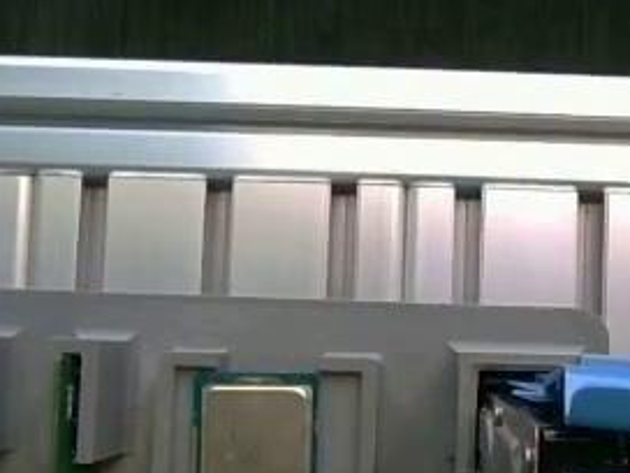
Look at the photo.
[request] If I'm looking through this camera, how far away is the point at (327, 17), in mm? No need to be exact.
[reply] Roughly 1153 mm.
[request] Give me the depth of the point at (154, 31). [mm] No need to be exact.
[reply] Roughly 1185 mm.
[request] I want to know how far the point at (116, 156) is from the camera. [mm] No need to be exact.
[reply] Roughly 307 mm.
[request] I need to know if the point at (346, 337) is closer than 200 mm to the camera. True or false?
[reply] False.
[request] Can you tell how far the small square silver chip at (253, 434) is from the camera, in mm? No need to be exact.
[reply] Roughly 270 mm.
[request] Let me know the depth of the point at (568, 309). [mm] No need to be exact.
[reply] Roughly 277 mm.
